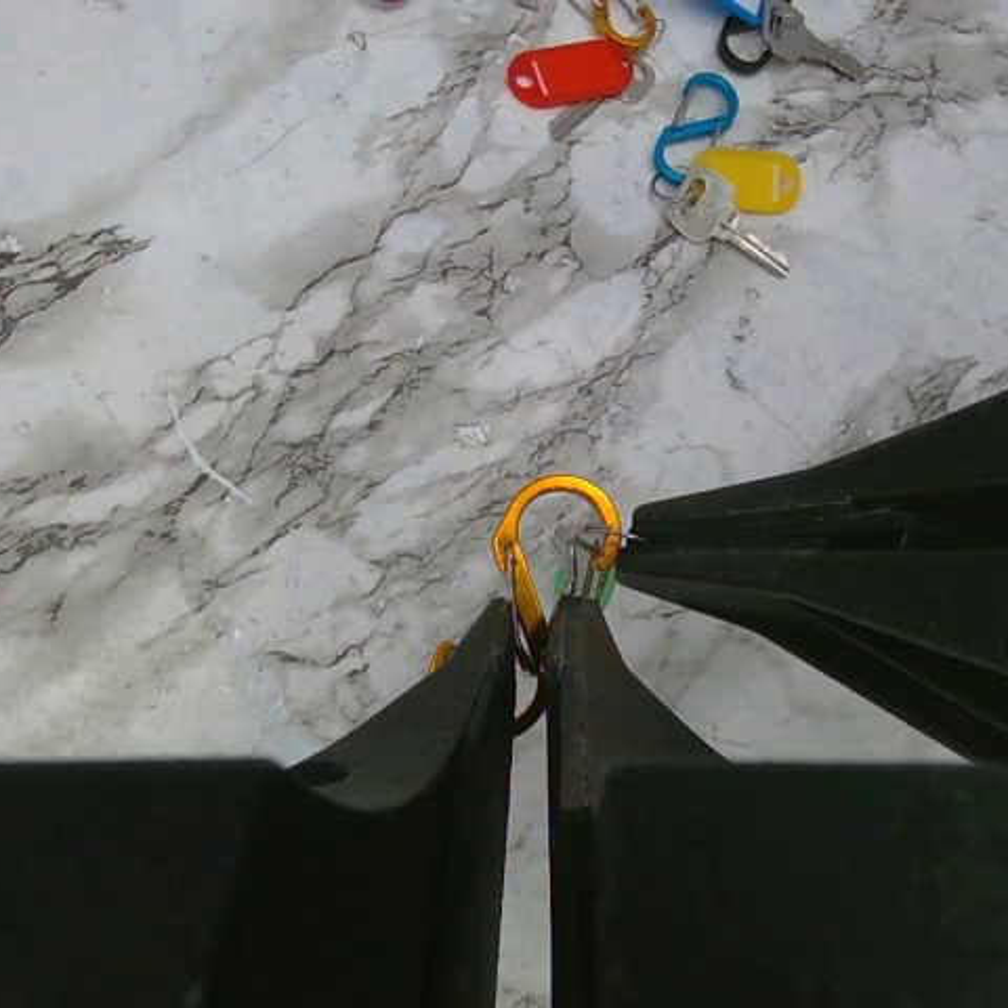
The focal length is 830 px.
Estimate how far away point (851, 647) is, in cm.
14.3
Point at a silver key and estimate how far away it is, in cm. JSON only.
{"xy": [704, 215], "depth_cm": 30.3}
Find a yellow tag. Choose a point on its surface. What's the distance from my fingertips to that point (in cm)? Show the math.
Where the fingertips would meet: at (538, 617), depth ≈ 14.9 cm
Yellow tag: at (765, 177), depth ≈ 31.2 cm
Ahead = object depth − fingertip depth = 31.2 − 14.9 = 16.3 cm
Right of the fingertips ≈ 7.8 cm
Down from the fingertips ≈ -14.7 cm
Straight-line distance = √(ahead² + right² + down²) = √(16.3² + 7.8² + (-14.7)²) = 23.3 cm
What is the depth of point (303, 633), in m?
0.246
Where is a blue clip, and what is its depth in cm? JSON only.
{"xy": [681, 131], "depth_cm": 30.7}
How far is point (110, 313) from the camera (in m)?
0.246
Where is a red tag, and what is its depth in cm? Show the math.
Pixel: (582, 72)
Edges: (565, 44), (575, 102)
Apparent size = √((575 − 565)² + (102 − 44)²) = 59 px
Real size ≈ 2.2 cm
Distance = focal length × real size / apparent size = 830 × 2.2 / 59 = 30.9 cm
